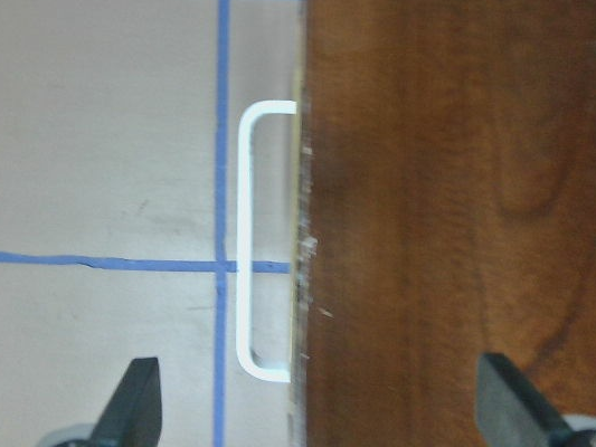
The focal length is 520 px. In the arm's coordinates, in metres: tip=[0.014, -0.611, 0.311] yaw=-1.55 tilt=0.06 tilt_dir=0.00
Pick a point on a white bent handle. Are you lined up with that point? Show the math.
White bent handle: pixel (261, 108)
Spot straight below the gripper: (301, 289)
Error right in the image ~ -0.025 m
Error up in the image ~ 0.105 m
Image right, in the arm's axes = (cos(yaw), sin(yaw)) = (cos(-1.55), sin(-1.55)) = (0.021, -1.000)
Image up, in the arm's axes = (-sin(yaw), cos(yaw)) = (1.000, 0.021)
Move = error right * image right + error up * image up = -0.025 * (0.021, -1.000) + 0.105 * (1.000, 0.021) = (0.104, 0.027) m
New position = tip + move = (0.014, -0.611) + (0.104, 0.027) = (0.118, -0.584) m
Distance to move = sqrt(0.104**2 + 0.027**2) = 0.107 m
Lined up (within 0.02 m)? 0.107 >= 0.02, so no
